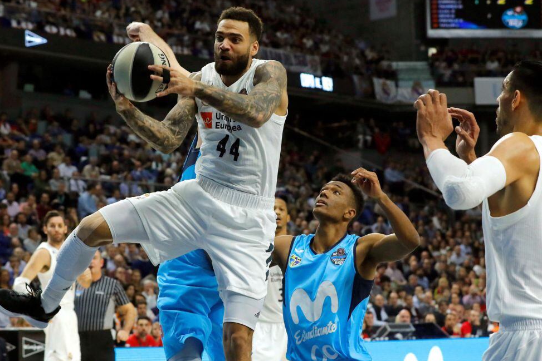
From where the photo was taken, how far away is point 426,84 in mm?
24491

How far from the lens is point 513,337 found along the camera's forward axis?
327cm

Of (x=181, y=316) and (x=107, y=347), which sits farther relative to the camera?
(x=107, y=347)

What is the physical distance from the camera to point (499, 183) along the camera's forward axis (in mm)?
3065

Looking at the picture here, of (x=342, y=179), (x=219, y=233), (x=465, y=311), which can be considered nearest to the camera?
(x=219, y=233)

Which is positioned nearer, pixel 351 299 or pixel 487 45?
pixel 351 299

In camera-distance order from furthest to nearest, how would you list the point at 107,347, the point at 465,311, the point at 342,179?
the point at 465,311, the point at 107,347, the point at 342,179

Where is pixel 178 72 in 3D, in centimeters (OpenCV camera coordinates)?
(-47, -55, 379)

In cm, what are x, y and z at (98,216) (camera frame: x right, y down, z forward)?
(-96, 20, 417)

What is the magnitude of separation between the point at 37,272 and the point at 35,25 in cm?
1186

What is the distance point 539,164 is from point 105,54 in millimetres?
16826

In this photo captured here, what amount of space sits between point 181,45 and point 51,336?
1334 centimetres

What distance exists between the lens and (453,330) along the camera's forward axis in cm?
1279

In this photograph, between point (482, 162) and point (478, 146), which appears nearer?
point (482, 162)

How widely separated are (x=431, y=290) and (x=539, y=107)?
1351cm

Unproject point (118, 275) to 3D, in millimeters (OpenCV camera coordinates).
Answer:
(-2496, 1563, 12358)

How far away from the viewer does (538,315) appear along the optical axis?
3.24 metres

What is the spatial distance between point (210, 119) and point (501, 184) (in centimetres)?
189

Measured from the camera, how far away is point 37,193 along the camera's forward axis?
46.9 ft

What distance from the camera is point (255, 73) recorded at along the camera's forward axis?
14.2 ft

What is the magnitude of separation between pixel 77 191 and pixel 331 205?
1091 centimetres

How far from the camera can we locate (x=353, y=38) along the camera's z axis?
28.4 metres

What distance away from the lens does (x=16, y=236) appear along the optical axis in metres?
12.6
